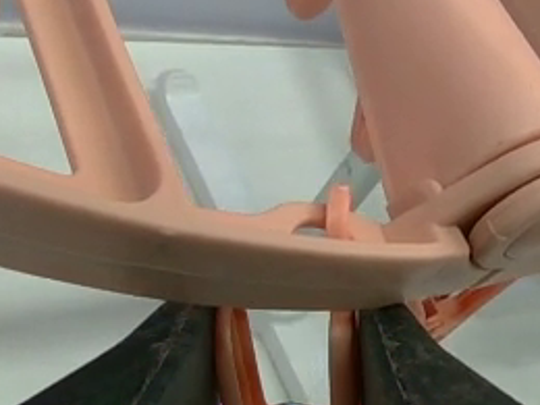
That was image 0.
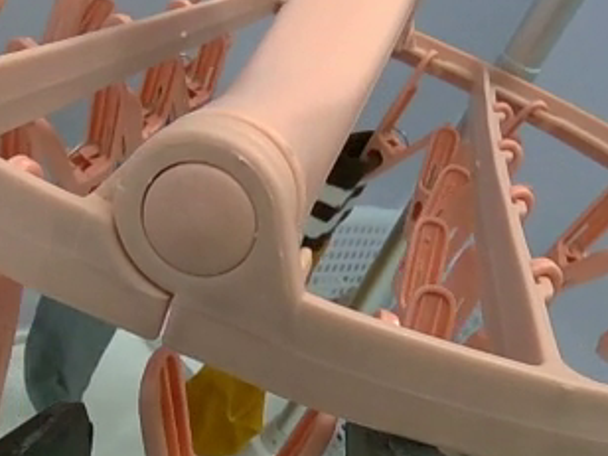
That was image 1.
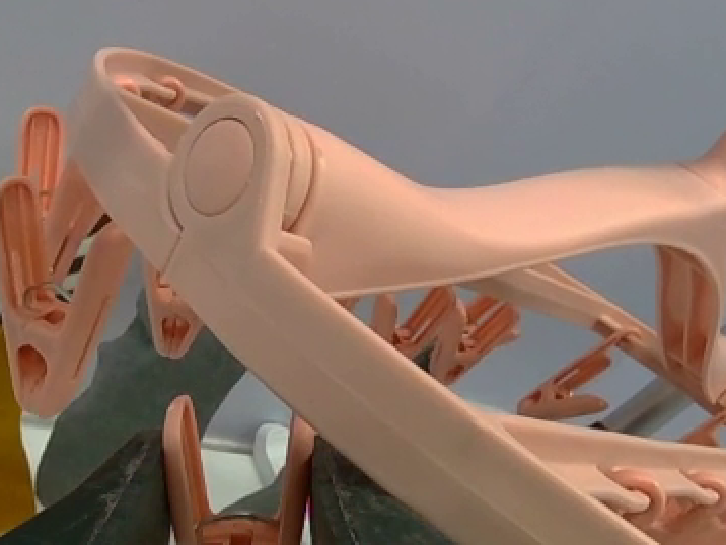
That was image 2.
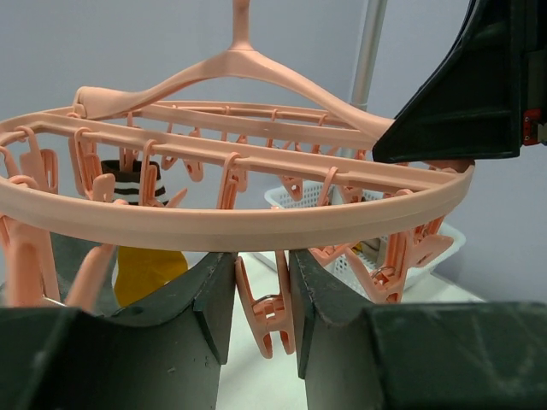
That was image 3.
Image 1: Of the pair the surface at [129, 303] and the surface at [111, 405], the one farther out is the surface at [111, 405].
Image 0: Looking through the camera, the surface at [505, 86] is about 119 mm away.
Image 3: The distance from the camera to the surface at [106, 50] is 420 mm.
